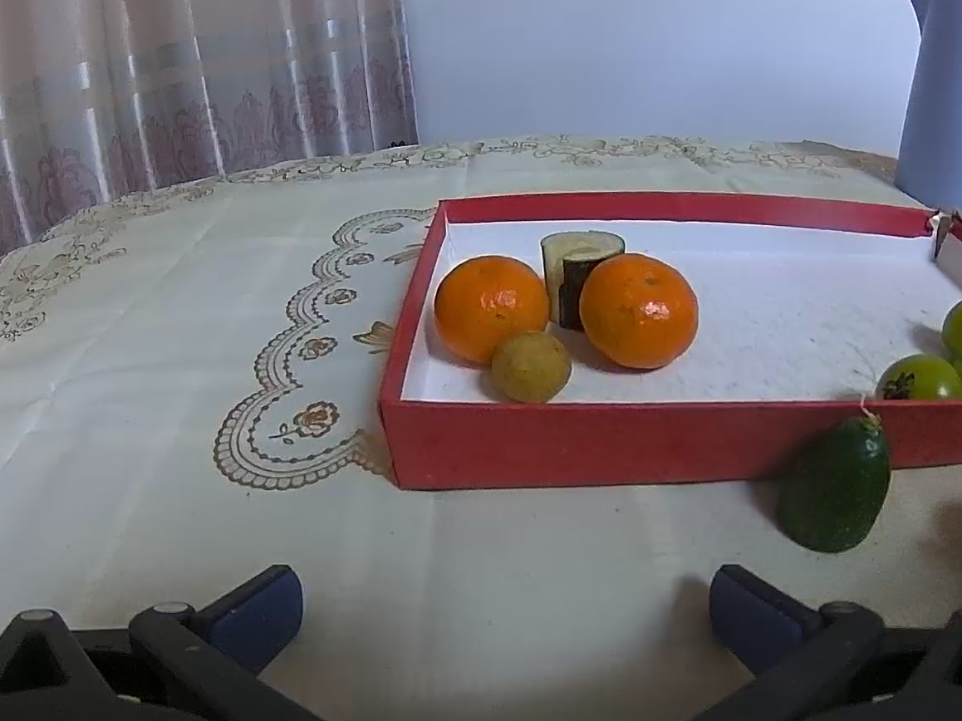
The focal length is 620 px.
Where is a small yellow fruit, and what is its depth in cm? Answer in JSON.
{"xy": [531, 365], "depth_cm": 21.0}
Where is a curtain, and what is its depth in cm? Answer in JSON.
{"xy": [110, 44], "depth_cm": 62.5}
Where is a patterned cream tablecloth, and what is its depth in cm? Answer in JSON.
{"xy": [151, 360], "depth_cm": 27.1}
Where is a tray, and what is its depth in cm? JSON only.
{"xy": [608, 438], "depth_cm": 17.6}
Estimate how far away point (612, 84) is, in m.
1.062
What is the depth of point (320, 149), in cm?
110.5
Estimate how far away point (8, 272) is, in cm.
43.7
